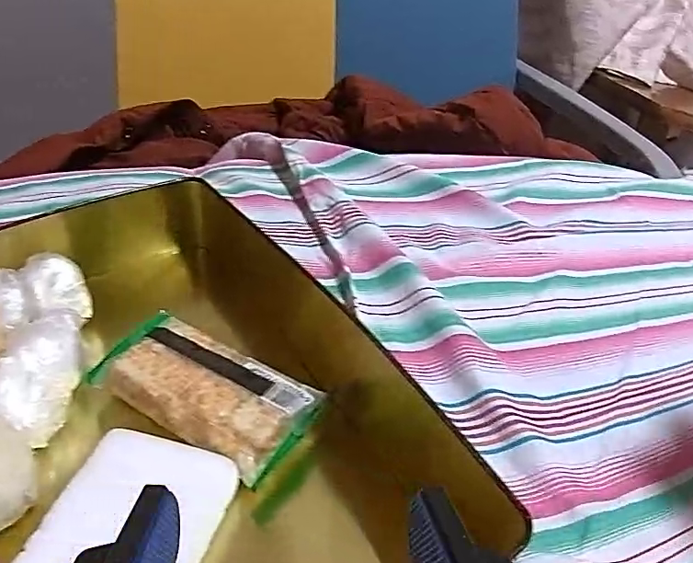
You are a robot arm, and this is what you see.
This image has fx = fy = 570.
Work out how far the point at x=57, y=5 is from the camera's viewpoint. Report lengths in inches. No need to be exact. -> 31 in.
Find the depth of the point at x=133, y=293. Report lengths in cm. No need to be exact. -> 31 cm.
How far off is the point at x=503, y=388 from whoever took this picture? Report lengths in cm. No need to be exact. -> 27 cm.
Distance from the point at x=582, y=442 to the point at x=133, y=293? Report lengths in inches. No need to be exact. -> 10 in.
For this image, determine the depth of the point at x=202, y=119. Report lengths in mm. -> 677 mm.
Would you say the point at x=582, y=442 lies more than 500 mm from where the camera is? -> No.
